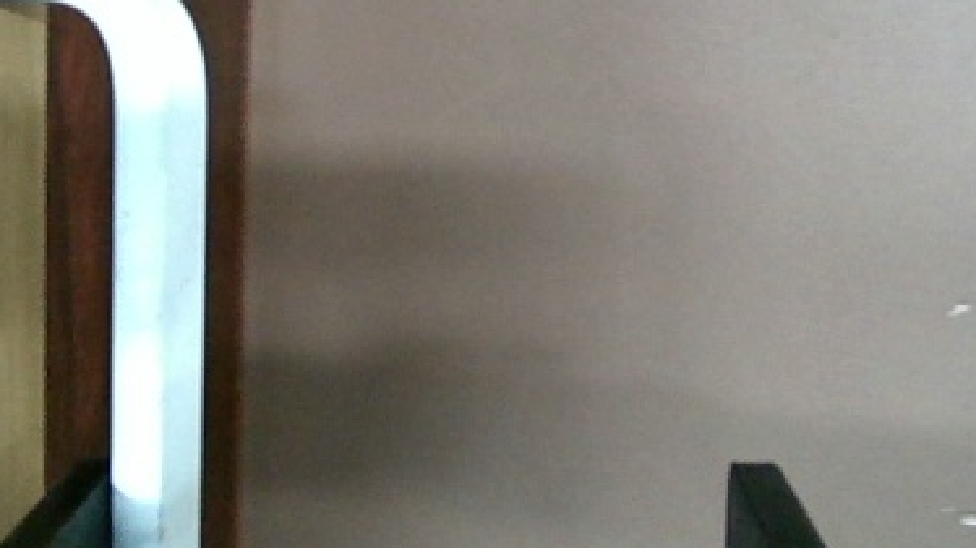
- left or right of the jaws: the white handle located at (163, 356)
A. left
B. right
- A. left
